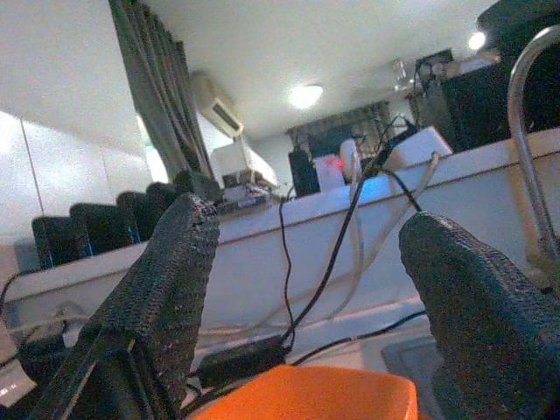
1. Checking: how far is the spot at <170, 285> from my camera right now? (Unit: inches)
2.8 inches
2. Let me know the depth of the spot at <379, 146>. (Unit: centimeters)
56.6 centimeters
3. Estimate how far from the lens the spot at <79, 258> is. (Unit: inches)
25.1 inches
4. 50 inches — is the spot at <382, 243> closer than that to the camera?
Yes
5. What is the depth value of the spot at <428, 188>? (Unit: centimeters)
51.5 centimeters
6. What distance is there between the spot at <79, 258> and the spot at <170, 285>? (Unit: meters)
0.665 meters
